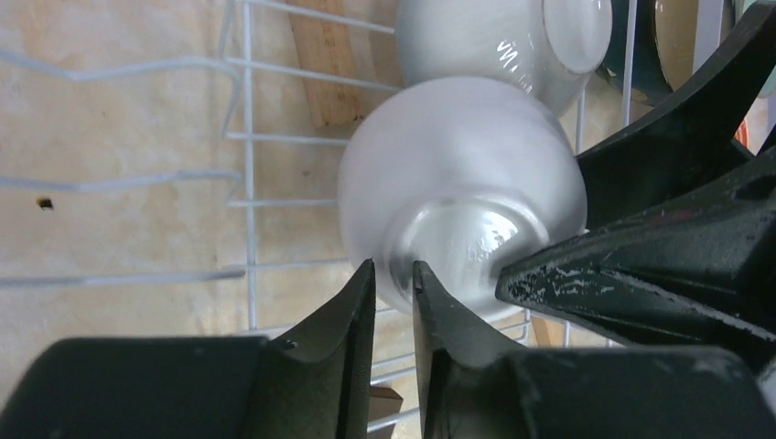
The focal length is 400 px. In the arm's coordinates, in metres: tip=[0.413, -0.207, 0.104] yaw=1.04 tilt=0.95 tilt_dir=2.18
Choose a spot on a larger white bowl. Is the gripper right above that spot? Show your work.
Larger white bowl: pixel (532, 43)
Going straight down, the gripper lands at: (394, 270)
Offset right in the picture ≈ 0.068 m
Offset up in the picture ≈ 0.098 m
Picture right, in the arm's axes = (cos(yaw), sin(yaw)) = (cos(1.04), sin(1.04)) = (0.506, 0.862)
Picture up, in the arm's axes = (-sin(yaw), cos(yaw)) = (-0.862, 0.506)
Move = offset right × picture right + offset up × picture up = 0.068 × (0.506, 0.862) + 0.098 × (-0.862, 0.506) = (-0.050, 0.108) m
Goal = tip + move = (0.413, -0.207) + (-0.050, 0.108) = (0.363, -0.099) m
Distance to move = √((-0.050)² + 0.108²) = 0.119 m
Lined up (within 0.02 m)? 0.119 ≥ 0.02, so no
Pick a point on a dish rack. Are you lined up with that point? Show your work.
Dish rack: pixel (235, 68)
Going straight down, the gripper lands at: (394, 270)
Offset right in the picture ≈ -0.043 m
Offset up in the picture ≈ 0.092 m
Picture right, in the arm's axes = (cos(yaw), sin(yaw)) = (cos(1.04), sin(1.04)) = (0.506, 0.862)
Picture up, in the arm's axes = (-sin(yaw), cos(yaw)) = (-0.862, 0.506)
Move = offset right × picture right + offset up × picture up = -0.043 × (0.506, 0.862) + 0.092 × (-0.862, 0.506) = (-0.101, 0.009) m
Goal = tip + move = (0.413, -0.207) + (-0.101, 0.009) = (0.312, -0.198) m
Distance to move = √((-0.101)² + 0.009²) = 0.101 m
Lined up (within 0.02 m)? 0.101 ≥ 0.02, so no
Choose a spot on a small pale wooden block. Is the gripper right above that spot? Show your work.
Small pale wooden block: pixel (324, 50)
Going straight down, the gripper lands at: (394, 270)
Offset right in the picture ≈ -0.004 m
Offset up in the picture ≈ 0.103 m
Picture right, in the arm's axes = (cos(yaw), sin(yaw)) = (cos(1.04), sin(1.04)) = (0.506, 0.862)
Picture up, in the arm's axes = (-sin(yaw), cos(yaw)) = (-0.862, 0.506)
Move = offset right × picture right + offset up × picture up = -0.004 × (0.506, 0.862) + 0.103 × (-0.862, 0.506) = (-0.091, 0.049) m
Goal = tip + move = (0.413, -0.207) + (-0.091, 0.049) = (0.322, -0.158) m
Distance to move = √((-0.091)² + 0.049²) = 0.103 m
Lined up (within 0.02 m)? 0.103 ≥ 0.02, so no
